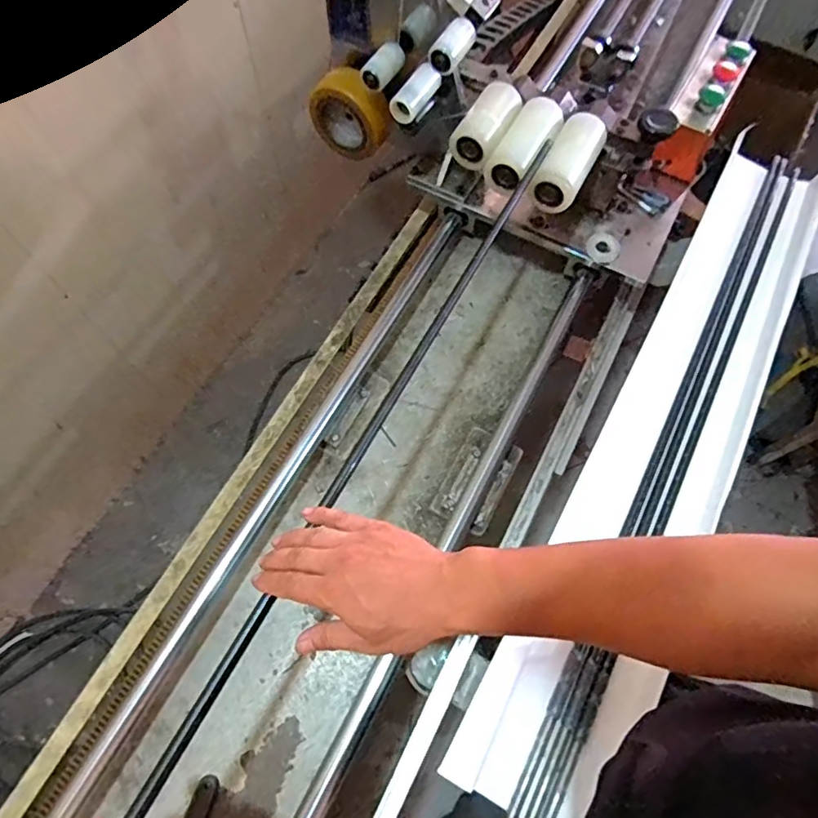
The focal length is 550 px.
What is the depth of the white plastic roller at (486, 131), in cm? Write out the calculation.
Endpoints: (512, 84), (458, 163)
Physical span ≈ 12.5 cm
Span in the image = √((512 − 458)² + (163 − 84)²) = 96 px
Depth = focal length × physical span ÷ span in the image = 550 × 12.5 ÷ 96 = 71.6 cm
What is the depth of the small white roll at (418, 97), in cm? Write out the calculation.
Endpoints: (437, 71), (395, 121)
Physical span ≈ 8.2 cm
Span in the image = √((437 − 395)² + (121 − 71)²) = 65 px
Depth = focal length × physical span ÷ span in the image = 550 × 8.2 ÷ 65 = 69.4 cm
